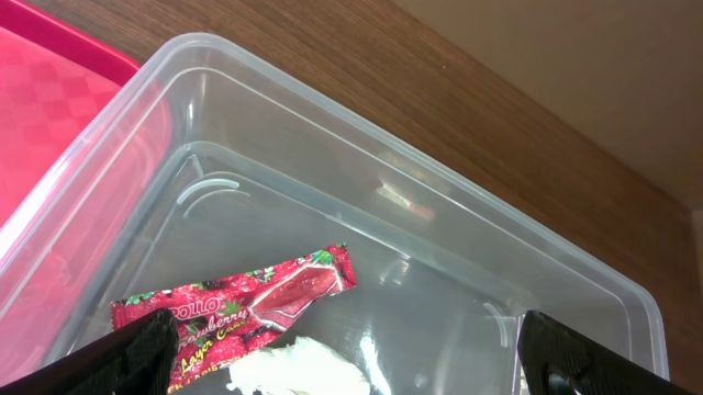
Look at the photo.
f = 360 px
Query: How far is the red wrapper from where the picture was taken? Roughly is fine.
Result: ~19 centimetres.
Query: How far do the fingertips need to slide left or right to match up with the red wrapper? Roughly is fine.
Result: Left by 6 centimetres.
